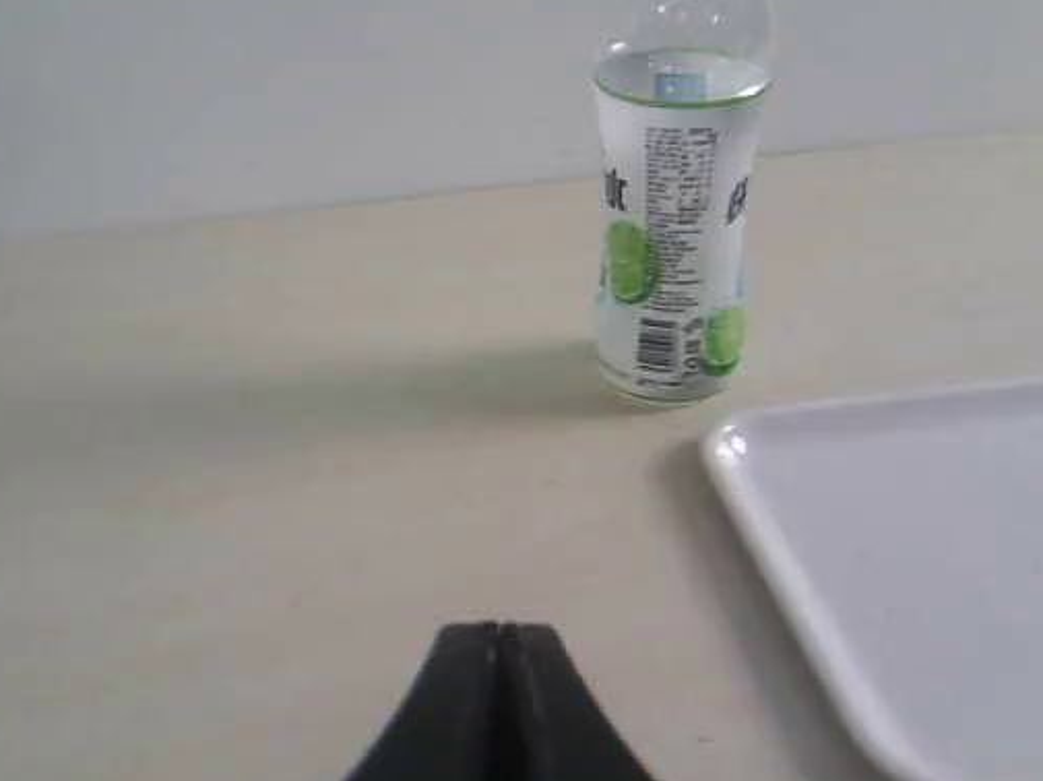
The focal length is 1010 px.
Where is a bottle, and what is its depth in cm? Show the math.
Pixel: (670, 248)
Edge pixels: (604, 192), (748, 192)
Size in the image = 748 - 604 = 144 px
True size ~ 5.6 cm
Depth = focal length * true size / size in the image = 1010 * 5.6 / 144 = 39.3 cm
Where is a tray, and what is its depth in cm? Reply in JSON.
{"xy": [767, 529], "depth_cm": 37.0}
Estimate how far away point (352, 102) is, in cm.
61.8
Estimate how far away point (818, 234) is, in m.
0.578
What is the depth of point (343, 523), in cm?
39.7
